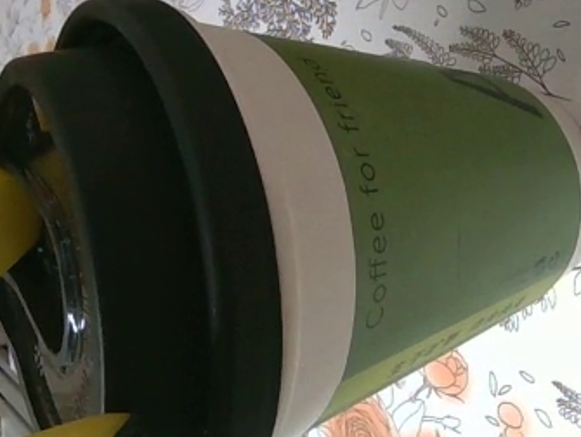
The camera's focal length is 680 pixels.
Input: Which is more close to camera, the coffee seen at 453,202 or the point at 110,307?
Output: point at 110,307
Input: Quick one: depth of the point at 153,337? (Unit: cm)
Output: 9.5
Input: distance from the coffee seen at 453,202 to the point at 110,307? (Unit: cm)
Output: 6.4
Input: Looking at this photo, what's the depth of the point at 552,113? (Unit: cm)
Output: 16.6
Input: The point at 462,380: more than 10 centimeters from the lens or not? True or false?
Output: True
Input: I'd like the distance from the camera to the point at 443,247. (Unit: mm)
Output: 122
